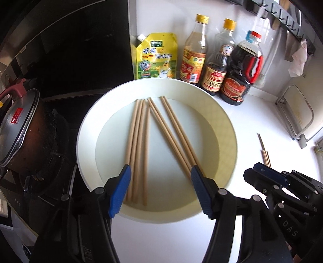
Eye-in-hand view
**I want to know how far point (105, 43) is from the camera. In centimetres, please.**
22.9 cm

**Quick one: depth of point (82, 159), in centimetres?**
17.1 cm

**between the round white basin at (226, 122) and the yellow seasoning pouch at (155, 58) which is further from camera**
The yellow seasoning pouch

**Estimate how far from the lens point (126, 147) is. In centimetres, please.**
23.9 cm

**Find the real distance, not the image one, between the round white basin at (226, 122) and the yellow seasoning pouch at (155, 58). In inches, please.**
10.9 in

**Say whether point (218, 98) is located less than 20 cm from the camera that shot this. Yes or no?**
No

